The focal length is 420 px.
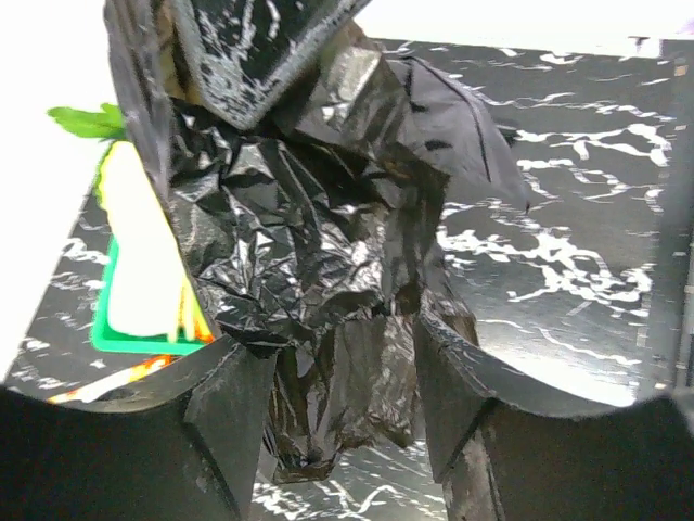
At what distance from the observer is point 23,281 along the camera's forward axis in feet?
1.78

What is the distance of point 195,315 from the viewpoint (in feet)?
1.37

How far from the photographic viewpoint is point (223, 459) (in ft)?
0.31

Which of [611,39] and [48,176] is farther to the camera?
[48,176]

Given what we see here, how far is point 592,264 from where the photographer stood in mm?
425

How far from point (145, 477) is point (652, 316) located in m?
0.47

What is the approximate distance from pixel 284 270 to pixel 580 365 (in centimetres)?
39.9

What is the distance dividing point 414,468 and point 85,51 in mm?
651

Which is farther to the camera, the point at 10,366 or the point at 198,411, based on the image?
the point at 10,366

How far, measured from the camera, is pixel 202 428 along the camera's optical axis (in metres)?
0.08

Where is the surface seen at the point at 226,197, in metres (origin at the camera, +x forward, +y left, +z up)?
(0.093, 0.027, 0.015)

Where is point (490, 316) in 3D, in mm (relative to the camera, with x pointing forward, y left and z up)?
(433, -146, -53)

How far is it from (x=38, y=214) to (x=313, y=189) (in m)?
0.60

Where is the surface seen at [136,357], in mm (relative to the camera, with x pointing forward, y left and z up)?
(510, 258, -113)

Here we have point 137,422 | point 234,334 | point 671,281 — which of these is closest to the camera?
point 137,422

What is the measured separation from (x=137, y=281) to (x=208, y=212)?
421 mm

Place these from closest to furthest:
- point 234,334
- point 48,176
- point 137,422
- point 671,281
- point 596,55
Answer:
point 137,422
point 234,334
point 671,281
point 596,55
point 48,176

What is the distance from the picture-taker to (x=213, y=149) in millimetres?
91

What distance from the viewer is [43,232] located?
556 mm

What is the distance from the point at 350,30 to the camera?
0.08 m

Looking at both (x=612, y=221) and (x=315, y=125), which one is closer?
(x=315, y=125)

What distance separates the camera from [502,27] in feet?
1.73

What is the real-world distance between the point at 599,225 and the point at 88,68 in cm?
66.3
